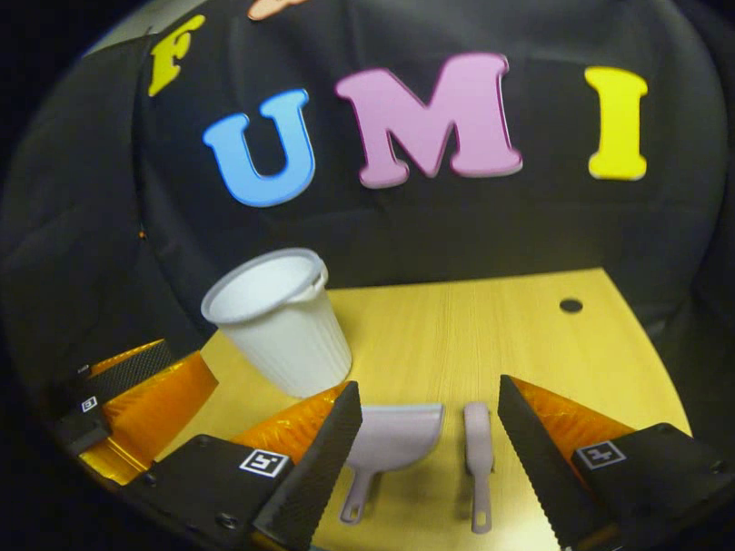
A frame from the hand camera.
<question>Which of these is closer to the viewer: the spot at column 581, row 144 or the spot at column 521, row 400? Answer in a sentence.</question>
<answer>It looks like the spot at column 521, row 400 is nearer.</answer>
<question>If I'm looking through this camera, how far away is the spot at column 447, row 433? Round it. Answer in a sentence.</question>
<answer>It's 32 centimeters away.</answer>
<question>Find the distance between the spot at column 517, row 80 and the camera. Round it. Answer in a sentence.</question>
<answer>It's roughly 29 centimeters from the lens.</answer>
